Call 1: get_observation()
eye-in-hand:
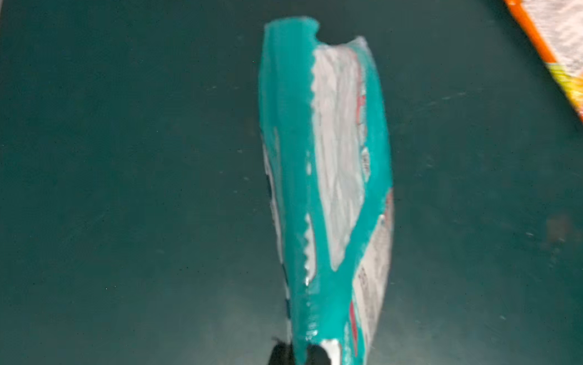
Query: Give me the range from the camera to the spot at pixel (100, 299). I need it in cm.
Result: It's about 26.7 cm away.
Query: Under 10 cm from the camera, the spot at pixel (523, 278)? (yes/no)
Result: no
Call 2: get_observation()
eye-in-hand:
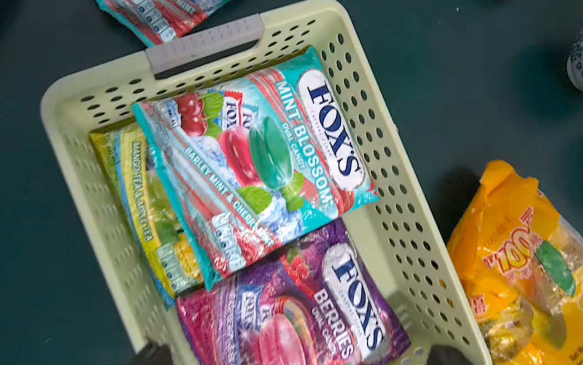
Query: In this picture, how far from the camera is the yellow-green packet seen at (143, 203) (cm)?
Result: Its depth is about 27.1 cm.
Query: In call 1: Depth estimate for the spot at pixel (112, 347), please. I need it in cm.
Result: About 26.8 cm.
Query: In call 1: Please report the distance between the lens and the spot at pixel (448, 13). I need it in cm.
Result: 24.5 cm from the camera.
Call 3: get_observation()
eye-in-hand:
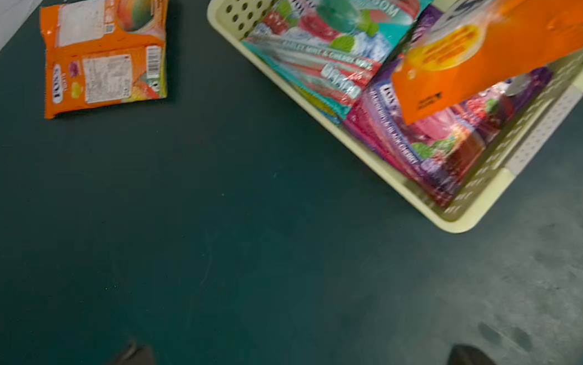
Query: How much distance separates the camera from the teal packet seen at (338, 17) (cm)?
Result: The depth is 34.0 cm.
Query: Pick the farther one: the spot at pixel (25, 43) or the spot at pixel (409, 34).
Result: The spot at pixel (25, 43), by depth.
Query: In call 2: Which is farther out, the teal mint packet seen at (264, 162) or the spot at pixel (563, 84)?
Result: That would be the spot at pixel (563, 84).
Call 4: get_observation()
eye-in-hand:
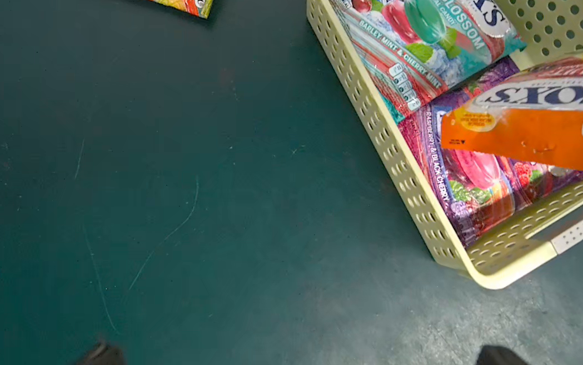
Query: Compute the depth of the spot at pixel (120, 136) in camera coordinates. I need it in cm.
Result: That's 37.0 cm.
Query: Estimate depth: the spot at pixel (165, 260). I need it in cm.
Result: 35.6 cm or so.
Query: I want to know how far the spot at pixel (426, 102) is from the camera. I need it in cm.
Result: I'd say 34.6 cm.
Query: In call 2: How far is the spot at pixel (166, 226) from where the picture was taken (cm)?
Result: 27.6 cm, roughly.
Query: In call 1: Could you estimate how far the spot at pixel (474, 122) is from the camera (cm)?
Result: That's 24.6 cm.
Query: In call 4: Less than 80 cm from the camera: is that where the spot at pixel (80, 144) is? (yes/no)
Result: yes
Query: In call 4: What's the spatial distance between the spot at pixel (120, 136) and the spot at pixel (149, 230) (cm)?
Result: That's roughly 9.2 cm.
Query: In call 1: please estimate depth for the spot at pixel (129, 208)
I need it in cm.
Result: Looks like 26.3 cm.
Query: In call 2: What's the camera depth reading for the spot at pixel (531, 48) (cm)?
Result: Approximately 41.7 cm.
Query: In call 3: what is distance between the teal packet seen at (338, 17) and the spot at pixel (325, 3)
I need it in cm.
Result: Roughly 1.9 cm in a straight line.
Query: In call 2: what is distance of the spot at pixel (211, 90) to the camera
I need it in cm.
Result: Estimated at 27.3 cm.
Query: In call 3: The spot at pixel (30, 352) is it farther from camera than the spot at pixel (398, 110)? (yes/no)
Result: yes
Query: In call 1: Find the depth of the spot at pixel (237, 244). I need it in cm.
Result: That's 25.9 cm.
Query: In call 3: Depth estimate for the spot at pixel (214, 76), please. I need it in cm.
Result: Maybe 35.8 cm.
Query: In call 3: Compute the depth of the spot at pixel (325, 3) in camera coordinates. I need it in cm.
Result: It's roughly 34.4 cm from the lens.
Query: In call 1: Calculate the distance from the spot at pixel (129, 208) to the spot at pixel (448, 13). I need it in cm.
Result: Roughly 25.3 cm.
